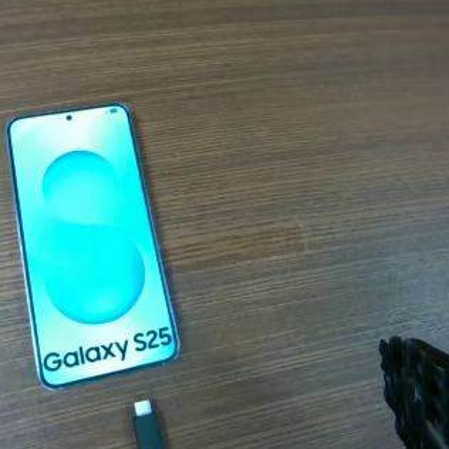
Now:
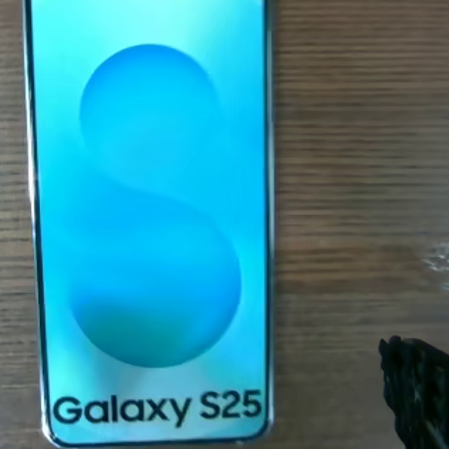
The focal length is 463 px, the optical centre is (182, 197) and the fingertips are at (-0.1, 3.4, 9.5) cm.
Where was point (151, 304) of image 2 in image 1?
[95, 285]
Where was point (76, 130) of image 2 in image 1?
[41, 197]
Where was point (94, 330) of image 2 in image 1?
[63, 306]
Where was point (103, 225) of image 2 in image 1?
[61, 245]
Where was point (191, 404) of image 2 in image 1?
[128, 343]
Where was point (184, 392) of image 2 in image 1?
[122, 336]
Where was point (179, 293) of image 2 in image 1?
[110, 276]
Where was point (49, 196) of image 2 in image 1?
[29, 234]
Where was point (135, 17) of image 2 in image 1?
[65, 139]
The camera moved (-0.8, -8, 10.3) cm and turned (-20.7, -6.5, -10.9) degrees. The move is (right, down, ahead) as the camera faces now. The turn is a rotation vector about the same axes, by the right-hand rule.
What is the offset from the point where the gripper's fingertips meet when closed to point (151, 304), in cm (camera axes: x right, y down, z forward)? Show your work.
Match in image 1: (95, 285)
Lens distortion: small
Without the rotation = (95, 285) rotated by (20.7, 6.5, 10.9) degrees = (150, 104)
Shift in y = 104 - 304 = -200 px
Pixels from centre = 104 - 197 = -93 px
Depth = (focal length * move down - pixels from centre * move ahead) / shift = (463 * (-8) - (-93) * 10.3) / (-200) = (-3704 - (-957.9)) / (-200) = -2746.1 / (-200) = 13.7 cm
Right of the camera = (x - centre x) * depth / focal length = (151 - 182) * 13.7 / 463 = -0.9 cm
Down from the camera = (y - centre y) * depth / focal length = (304 - 197) * 13.7 / 463 = 3.2 cm
Offset = (right, down, depth) - fingertips = (-0.9, 3.2, 13.7) - (-0.1, 3.4, 9.5) = (-0.8, -0.2, 4.2) cm
Would closing now pinch that exact spot? no
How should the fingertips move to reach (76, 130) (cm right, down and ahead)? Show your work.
Match in image 1: (41, 197)
Lens distortion: small
Without the rotation = (41, 197) rotated by (20.7, 6.5, 10.9) degrees = (108, 1)
Shift in y = 1 - 130 = -129 px
Pixels from centre = 1 - 197 = -196 px
Depth = (focal length * move down - pixels from centre * move ahead) / shift = (463 * (-8) - (-196) * 10.3) / (-129) = (-3704 - (-2018.8)) / (-129) = -1685.2 / (-129) = 13.1 cm
Right of the camera = (x - centre x) * depth / focal length = (76 - 182) * 13.1 / 463 = -3.0 cm
Down from the camera = (y - centre y) * depth / focal length = (130 - 197) * 13.1 / 463 = -1.9 cm
Offset = (right, down, depth) - fingertips = (-3.0, -1.9, 13.1) - (-0.1, 3.4, 9.5) = (-2.9, -5.3, 3.6) cm
Would closing now pinch that exact spot? no
